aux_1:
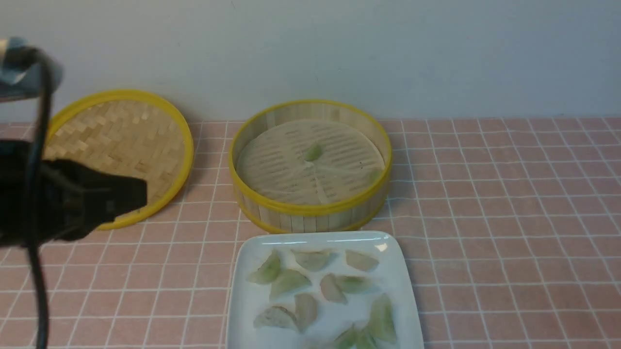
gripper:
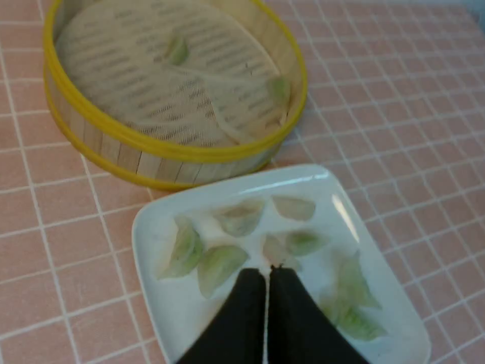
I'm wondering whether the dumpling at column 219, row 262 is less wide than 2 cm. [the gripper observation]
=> no
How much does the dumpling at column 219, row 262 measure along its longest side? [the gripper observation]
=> 5 cm
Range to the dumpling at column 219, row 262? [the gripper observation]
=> 41 cm
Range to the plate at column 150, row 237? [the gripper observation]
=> 39 cm
